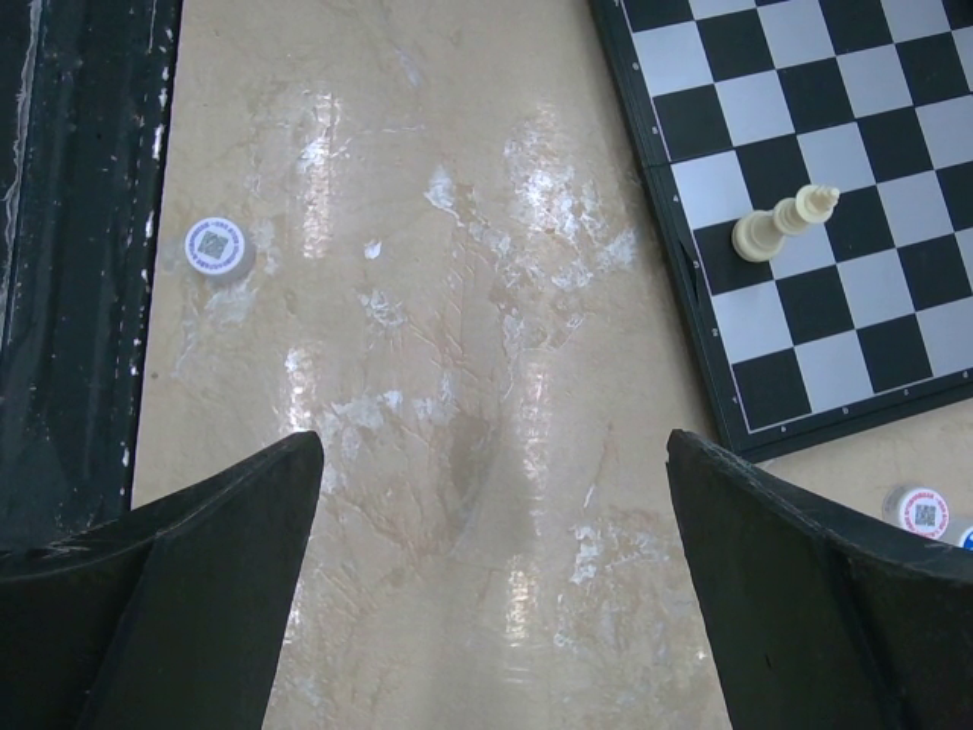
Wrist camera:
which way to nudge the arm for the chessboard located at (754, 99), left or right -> Right.
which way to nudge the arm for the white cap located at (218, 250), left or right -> Left.
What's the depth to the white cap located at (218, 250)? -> 28.9 centimeters.
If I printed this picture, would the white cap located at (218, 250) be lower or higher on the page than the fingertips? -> Higher.
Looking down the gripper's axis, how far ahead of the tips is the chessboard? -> 22.8 centimeters.
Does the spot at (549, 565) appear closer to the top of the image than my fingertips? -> No.
